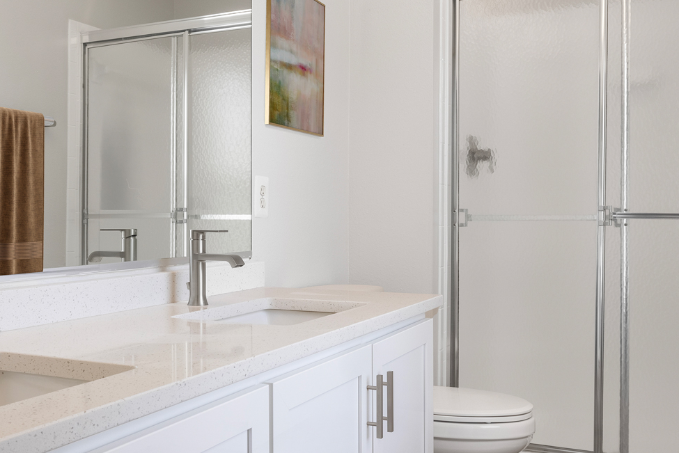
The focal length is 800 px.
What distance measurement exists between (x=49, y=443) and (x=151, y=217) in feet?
3.63

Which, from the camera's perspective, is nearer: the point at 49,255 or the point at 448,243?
the point at 49,255

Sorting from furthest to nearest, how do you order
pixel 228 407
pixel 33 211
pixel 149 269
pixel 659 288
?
pixel 659 288 > pixel 149 269 > pixel 33 211 > pixel 228 407

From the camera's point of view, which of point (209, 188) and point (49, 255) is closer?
point (49, 255)

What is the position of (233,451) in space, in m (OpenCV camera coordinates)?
(-0.17, 0.36, 1.30)

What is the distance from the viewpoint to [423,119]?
9.64ft

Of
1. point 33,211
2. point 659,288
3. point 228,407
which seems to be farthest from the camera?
point 659,288

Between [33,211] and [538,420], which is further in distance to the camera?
[538,420]

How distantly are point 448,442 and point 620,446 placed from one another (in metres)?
0.88

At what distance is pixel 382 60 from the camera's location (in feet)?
9.83

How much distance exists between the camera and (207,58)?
212cm

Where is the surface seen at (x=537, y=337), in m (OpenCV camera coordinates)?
(0.74, 0.41, 3.10)

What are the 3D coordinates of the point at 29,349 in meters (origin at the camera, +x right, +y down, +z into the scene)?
(-0.51, 0.20, 1.29)

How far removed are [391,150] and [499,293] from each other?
70 centimetres

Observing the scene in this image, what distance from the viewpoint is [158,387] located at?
107 cm

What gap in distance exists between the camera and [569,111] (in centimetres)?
302

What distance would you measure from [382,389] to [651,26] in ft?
5.82

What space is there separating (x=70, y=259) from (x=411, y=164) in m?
1.57

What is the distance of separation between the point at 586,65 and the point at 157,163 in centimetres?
176

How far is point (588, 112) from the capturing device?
3.00m

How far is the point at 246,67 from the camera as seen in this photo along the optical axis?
2276 mm

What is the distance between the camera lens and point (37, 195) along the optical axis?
156 cm

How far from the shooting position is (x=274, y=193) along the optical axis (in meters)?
2.46
